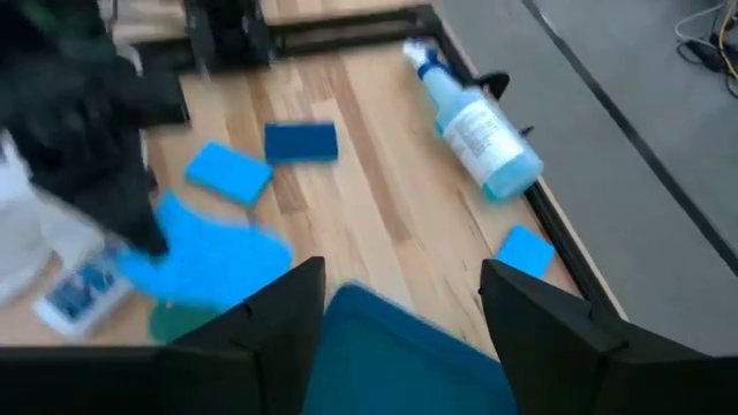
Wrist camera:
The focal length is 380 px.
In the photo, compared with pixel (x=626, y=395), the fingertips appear higher.
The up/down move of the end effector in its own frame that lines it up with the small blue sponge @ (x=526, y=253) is 18 cm down.
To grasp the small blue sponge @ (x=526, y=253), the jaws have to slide right.
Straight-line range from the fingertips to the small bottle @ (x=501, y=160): 43 cm.
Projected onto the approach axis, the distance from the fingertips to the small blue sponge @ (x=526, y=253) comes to 36 cm.
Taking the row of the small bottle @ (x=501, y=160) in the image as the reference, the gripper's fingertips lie below it.
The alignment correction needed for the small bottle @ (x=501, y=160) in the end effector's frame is 16 cm right and 6 cm down.
